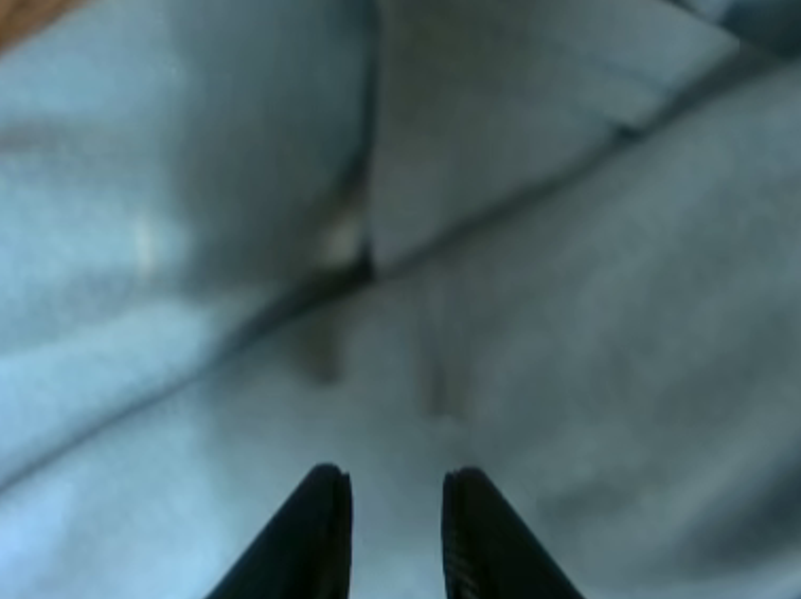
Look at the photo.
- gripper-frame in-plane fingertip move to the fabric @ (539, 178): Right: 2.3 cm, up: 3.5 cm.
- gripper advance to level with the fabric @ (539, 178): 3.5 cm.
